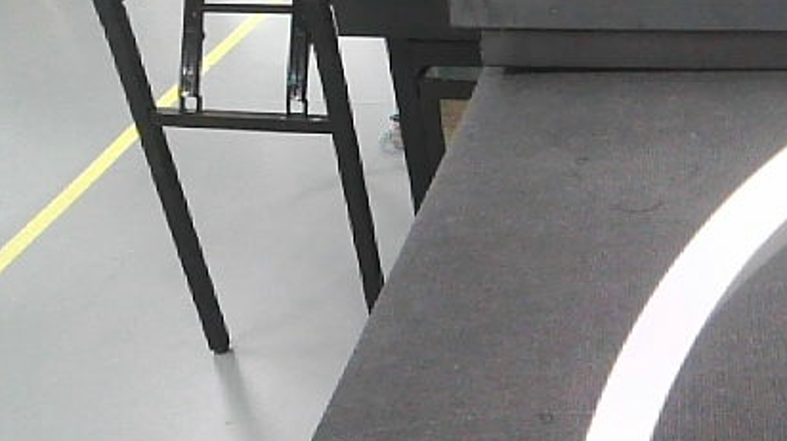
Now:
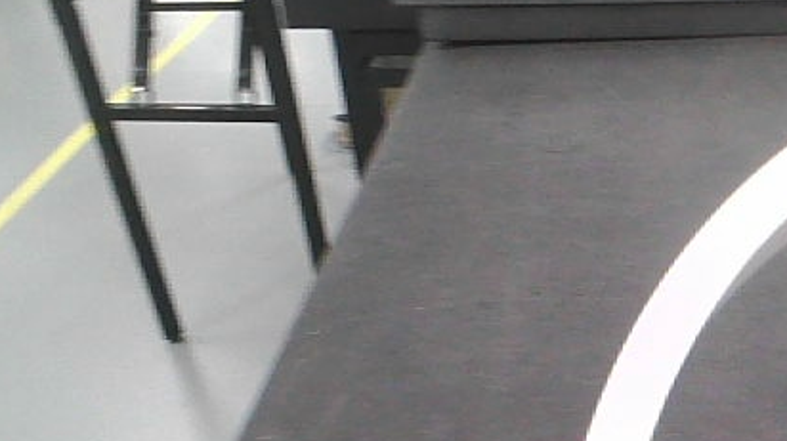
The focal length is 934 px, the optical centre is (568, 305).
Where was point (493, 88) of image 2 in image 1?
[560, 126]
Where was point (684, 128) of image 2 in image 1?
hidden
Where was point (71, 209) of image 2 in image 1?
[121, 207]
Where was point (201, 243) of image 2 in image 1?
[249, 248]
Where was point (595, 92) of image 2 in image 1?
[675, 136]
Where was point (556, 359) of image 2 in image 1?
out of view
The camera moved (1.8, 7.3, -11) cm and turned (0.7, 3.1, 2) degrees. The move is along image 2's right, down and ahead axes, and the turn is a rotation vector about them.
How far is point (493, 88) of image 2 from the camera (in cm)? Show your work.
Match in image 1: (560, 126)
Lens distortion: small
Corrected for the turn = (560, 126) rotated by (-0.7, -3.1, -2) degrees = (503, 139)
Shift in y = 139 − 88 = 51 px
Pixels from centre = 139 − 305 = -166 px
Depth = (focal length × move down − pixels from centre × move ahead) / shift = (934 × 7.3 − (-166) × (-11)) / 51 = (6818.2 − 1826) / 51 = 4992.2 / 51 = 97.9 cm
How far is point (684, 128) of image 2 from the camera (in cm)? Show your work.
Match in image 1: hidden, so can't triangulate
Depth ≈ 85.9 cm
